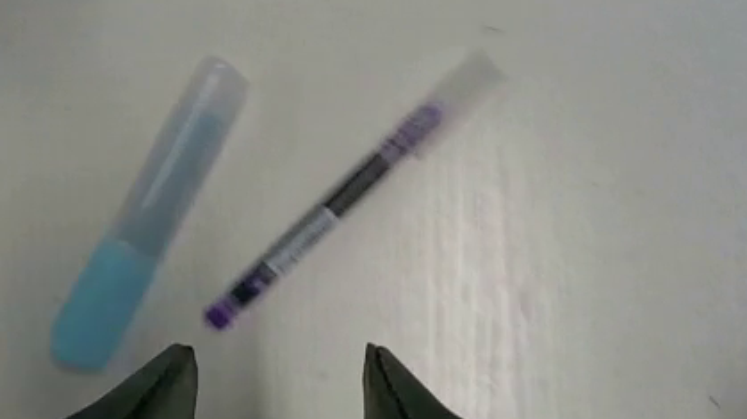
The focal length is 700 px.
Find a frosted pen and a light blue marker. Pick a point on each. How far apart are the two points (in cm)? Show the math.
Frosted pen: pixel (459, 91), depth ~ 26.6 cm
Light blue marker: pixel (98, 311), depth ~ 25.0 cm
Difference across the image ~ 15.6 cm
Depth difference = 26.6 - 25.0 = 1.6 cm
Straight-line distance = sqrt(difference across the image**2 + depth difference**2) = sqrt(15.6**2 + 1.6**2) = 15.7 cm
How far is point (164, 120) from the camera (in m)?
0.265
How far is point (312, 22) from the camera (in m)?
0.268
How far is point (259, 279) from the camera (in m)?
0.258
